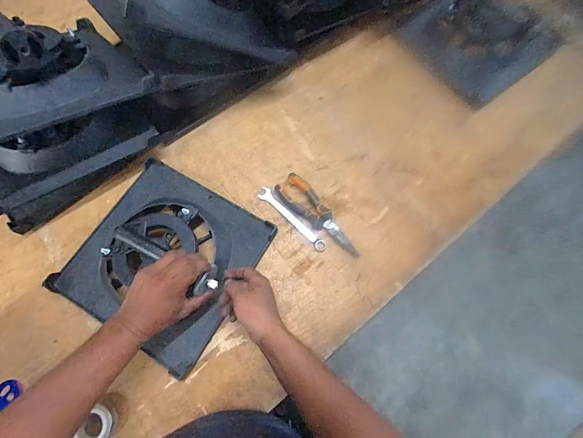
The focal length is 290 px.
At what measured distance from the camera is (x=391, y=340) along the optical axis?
1260 millimetres

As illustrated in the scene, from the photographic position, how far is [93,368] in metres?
0.338

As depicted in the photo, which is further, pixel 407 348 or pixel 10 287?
pixel 407 348

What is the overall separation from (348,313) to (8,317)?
1.987 ft

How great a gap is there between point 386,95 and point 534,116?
351mm

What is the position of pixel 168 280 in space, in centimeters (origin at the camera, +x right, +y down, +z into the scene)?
(-16.7, 8.3, 39.6)

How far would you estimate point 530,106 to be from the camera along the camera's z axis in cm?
70.8

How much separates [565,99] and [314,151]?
66.5cm

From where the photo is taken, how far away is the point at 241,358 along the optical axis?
1.650 feet

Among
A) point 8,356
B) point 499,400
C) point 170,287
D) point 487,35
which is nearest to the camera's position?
point 170,287

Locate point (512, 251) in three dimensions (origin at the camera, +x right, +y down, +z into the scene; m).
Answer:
(0.996, 0.146, 1.314)

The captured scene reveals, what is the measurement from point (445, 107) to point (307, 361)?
2.107 ft

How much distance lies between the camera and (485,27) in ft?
2.159

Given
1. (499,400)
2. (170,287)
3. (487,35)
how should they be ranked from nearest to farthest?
1. (170,287)
2. (487,35)
3. (499,400)

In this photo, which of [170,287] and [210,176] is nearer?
[170,287]

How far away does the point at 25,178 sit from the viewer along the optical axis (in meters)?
0.493

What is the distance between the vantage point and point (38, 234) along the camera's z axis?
0.562 meters

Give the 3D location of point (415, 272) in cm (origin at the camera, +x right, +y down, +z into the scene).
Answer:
(24.0, 10.3, 56.5)

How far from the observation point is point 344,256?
561 millimetres

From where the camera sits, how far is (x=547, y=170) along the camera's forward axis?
1.253 meters

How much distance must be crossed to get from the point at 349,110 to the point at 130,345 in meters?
0.613

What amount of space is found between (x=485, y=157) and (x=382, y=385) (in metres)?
1.024

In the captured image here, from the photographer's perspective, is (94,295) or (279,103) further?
(279,103)
